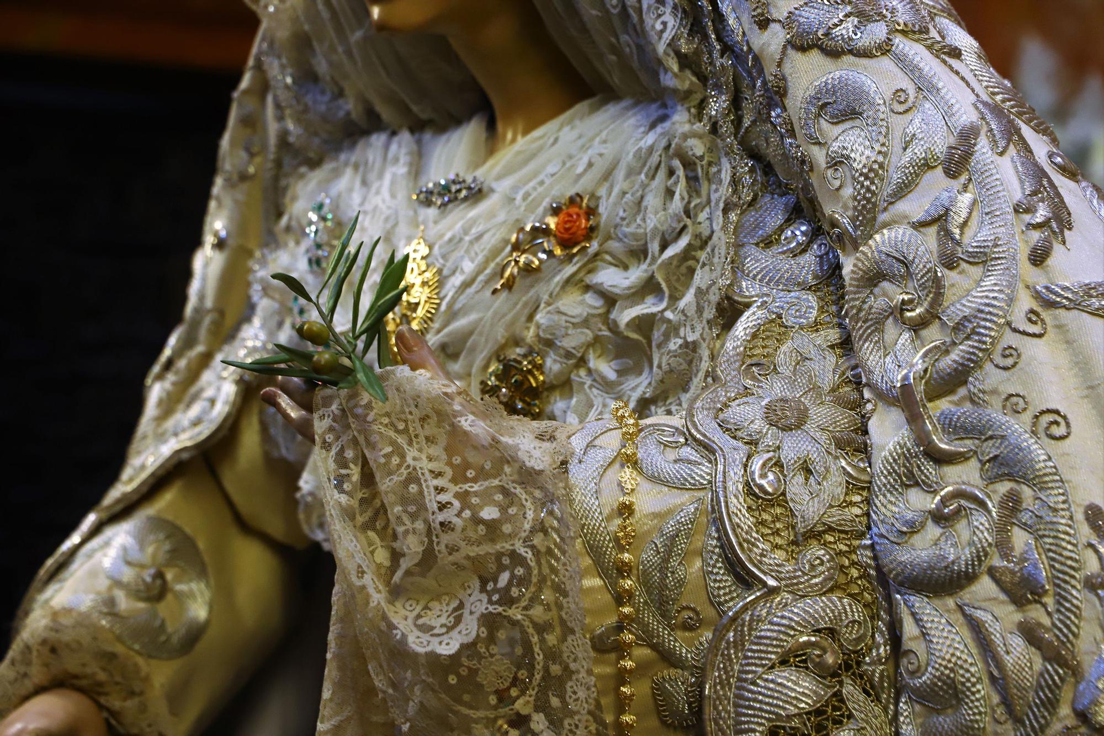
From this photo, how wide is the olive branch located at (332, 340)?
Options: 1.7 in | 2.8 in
2.8 in
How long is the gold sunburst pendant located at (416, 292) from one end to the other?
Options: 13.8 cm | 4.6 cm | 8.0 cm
8.0 cm
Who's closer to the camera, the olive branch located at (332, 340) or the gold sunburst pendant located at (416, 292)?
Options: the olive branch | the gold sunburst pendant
the olive branch
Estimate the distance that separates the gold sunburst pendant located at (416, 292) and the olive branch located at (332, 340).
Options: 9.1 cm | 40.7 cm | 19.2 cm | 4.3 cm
19.2 cm
